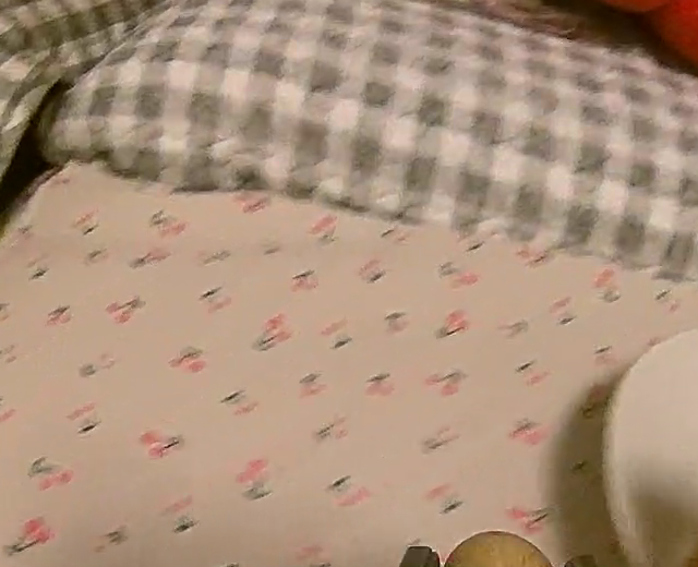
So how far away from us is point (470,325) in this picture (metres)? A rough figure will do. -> 0.38m
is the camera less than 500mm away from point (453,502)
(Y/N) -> Y
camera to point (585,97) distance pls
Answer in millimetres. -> 445mm
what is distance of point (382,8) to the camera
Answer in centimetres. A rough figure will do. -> 48cm
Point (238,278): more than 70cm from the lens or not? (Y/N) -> N
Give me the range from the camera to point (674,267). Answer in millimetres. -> 424mm
